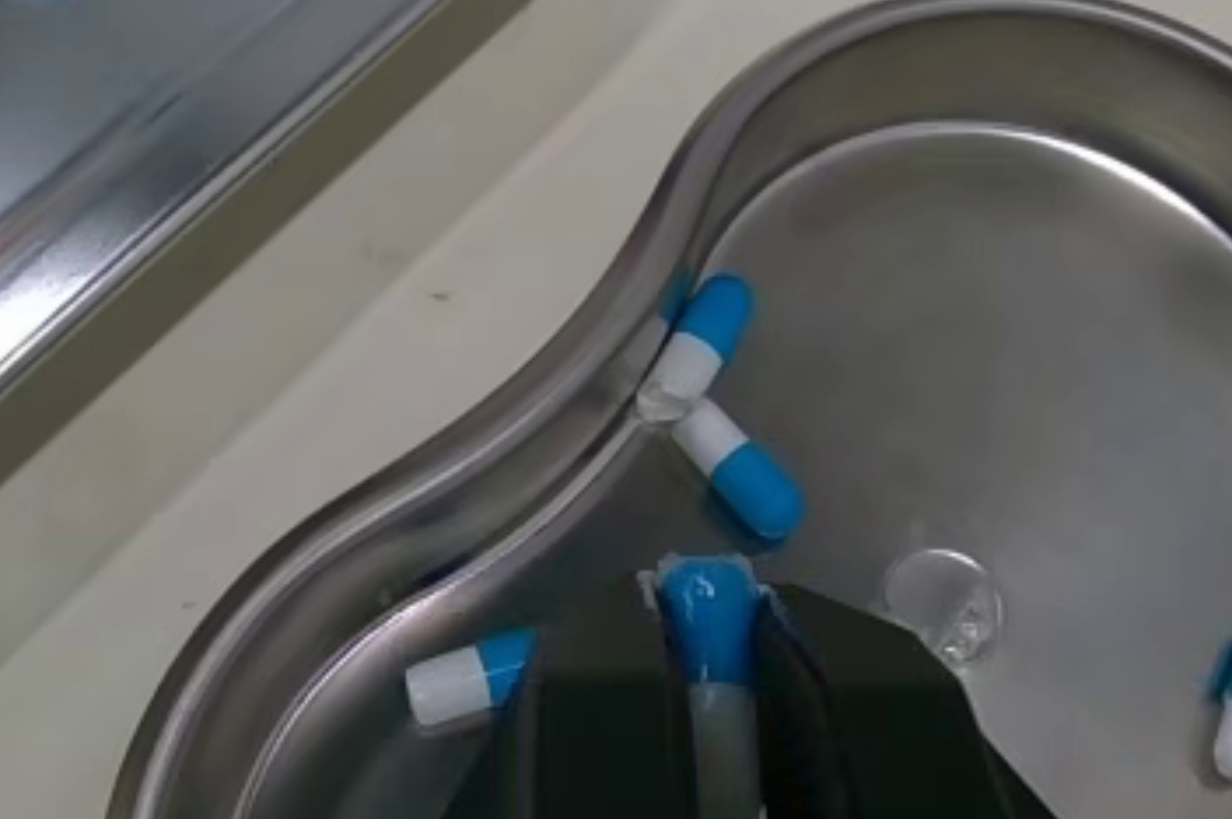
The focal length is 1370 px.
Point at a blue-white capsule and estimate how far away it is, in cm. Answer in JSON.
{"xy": [715, 320], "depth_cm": 16.8}
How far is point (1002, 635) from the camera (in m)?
0.174
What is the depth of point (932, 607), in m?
0.173
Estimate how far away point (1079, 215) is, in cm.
19.1
